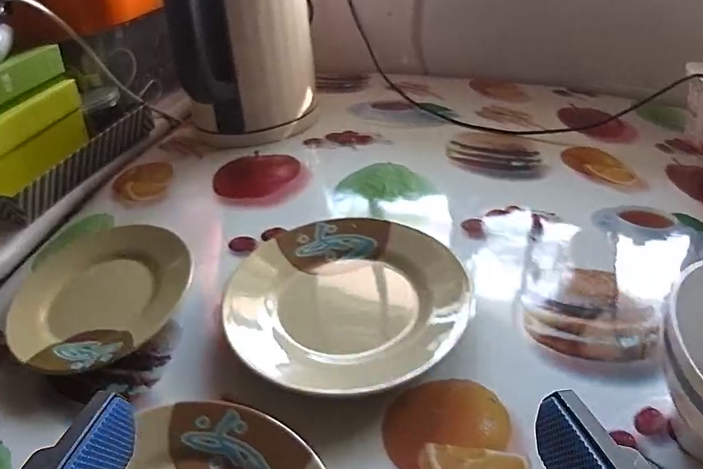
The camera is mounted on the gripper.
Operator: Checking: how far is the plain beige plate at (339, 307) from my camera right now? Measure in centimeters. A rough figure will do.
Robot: 29 centimeters
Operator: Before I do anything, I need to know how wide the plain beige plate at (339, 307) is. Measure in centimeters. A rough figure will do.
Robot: 15 centimeters
